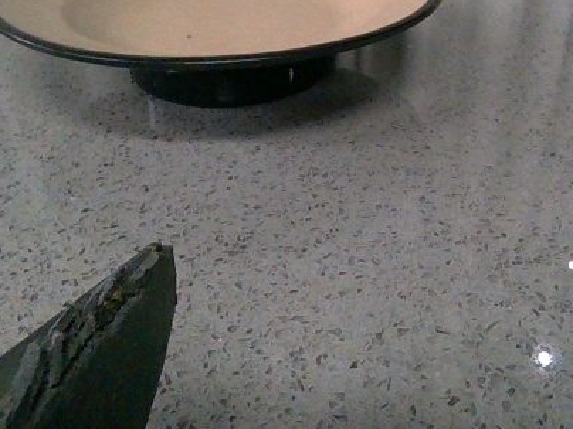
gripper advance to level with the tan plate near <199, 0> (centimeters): 26
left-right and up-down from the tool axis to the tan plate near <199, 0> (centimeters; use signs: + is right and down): (-10, 3)
